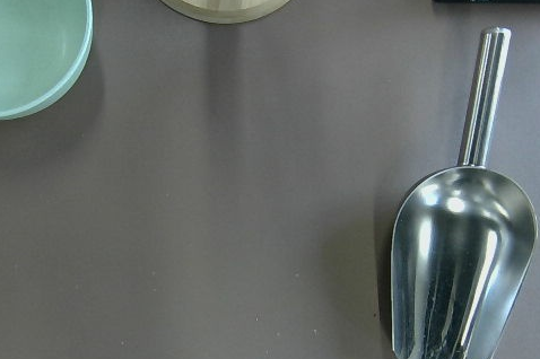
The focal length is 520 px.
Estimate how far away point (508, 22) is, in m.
0.409
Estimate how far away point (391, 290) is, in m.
0.366
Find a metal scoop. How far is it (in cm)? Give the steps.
Pixel: (464, 268)
Opposite edges: (414, 185), (536, 218)
Size in the image = √((536 − 414)² + (218 − 185)²) = 126 px
Physical size ≈ 8.3 cm
Distance = focal length × physical size ÷ size in the image = 520 × 8.3 ÷ 126 = 34.3 cm
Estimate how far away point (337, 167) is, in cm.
39.6
